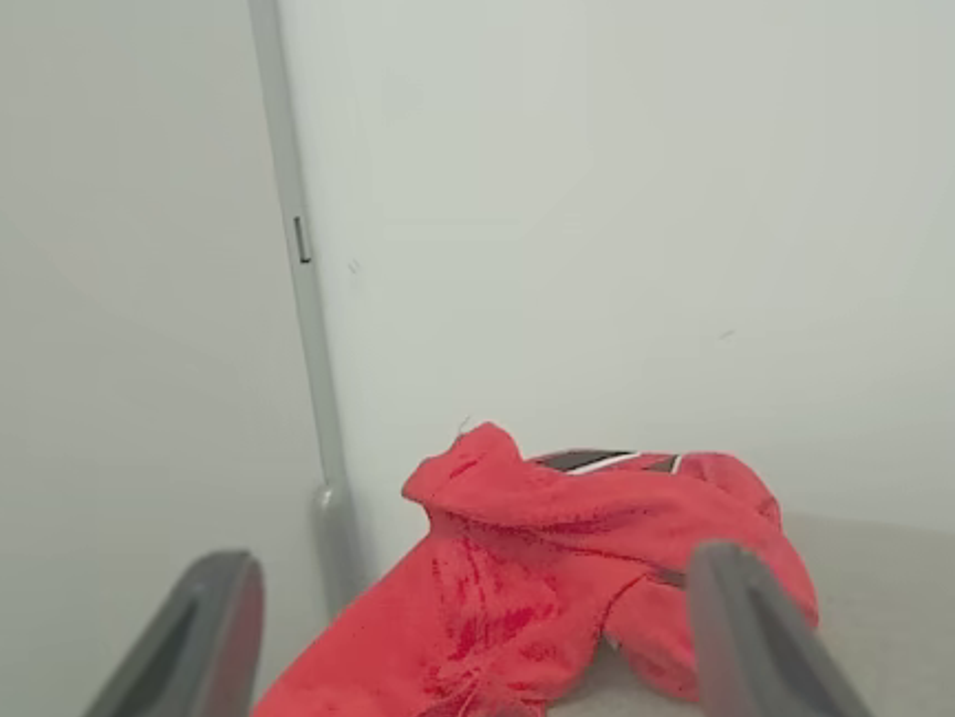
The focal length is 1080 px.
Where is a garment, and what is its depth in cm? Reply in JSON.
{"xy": [526, 607], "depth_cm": 42.8}
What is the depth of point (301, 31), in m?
0.770
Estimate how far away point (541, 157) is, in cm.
73.0
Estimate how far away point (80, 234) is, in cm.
64.0
